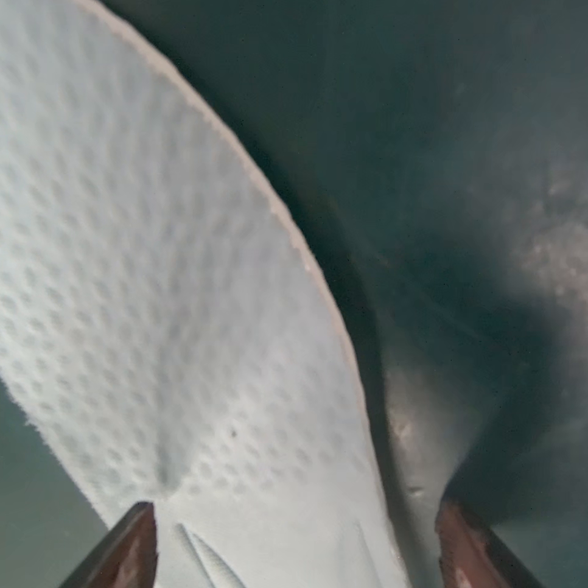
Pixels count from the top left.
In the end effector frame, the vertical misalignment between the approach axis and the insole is 49 millimetres up.
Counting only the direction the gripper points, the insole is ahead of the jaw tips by 17 millimetres.
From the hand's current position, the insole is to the left.
